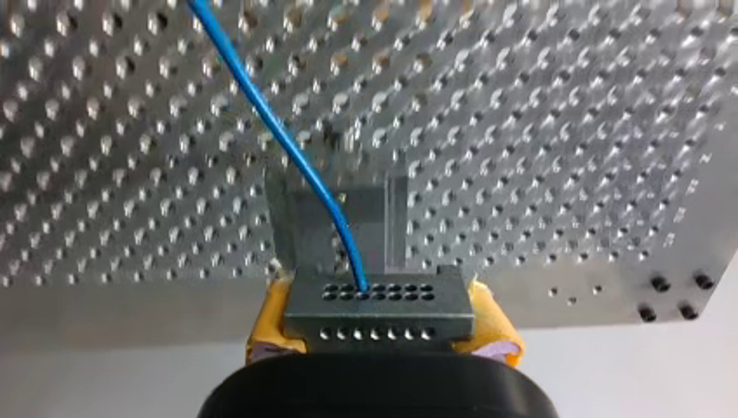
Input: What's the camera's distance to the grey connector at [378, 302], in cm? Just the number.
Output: 11.5
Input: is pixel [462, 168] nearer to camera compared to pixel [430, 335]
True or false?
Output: false
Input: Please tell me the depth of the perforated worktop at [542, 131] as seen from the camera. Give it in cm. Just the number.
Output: 28.1
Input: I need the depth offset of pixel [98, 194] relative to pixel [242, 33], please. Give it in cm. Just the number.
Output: 4.9
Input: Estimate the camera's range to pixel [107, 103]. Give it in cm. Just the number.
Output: 25.9
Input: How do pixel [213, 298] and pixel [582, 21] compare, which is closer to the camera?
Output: pixel [582, 21]
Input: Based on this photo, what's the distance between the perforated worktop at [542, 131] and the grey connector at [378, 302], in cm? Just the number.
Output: 20.1
